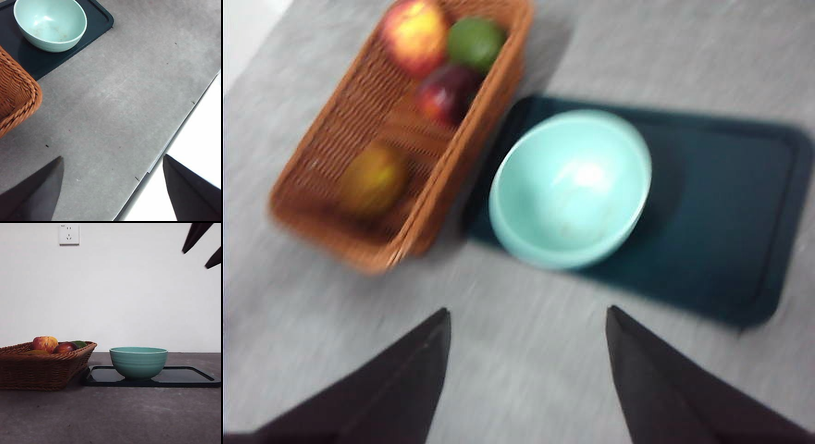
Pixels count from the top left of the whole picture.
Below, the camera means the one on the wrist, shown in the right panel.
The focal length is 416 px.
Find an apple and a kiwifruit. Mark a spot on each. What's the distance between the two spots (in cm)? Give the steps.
Apple: pixel (415, 32), depth ≈ 43.6 cm
Kiwifruit: pixel (371, 179), depth ≈ 40.1 cm
Offset across the image ≈ 15.9 cm
Depth offset = 43.6 − 40.1 = 3.5 cm
Total distance = √(offset across the image² + depth offset²) = √(15.9² + 3.5²) = 16.3 cm
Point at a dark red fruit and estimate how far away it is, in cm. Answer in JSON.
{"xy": [446, 93], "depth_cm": 39.4}
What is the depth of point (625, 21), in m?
0.435
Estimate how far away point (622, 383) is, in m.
0.106
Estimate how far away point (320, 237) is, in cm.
37.6
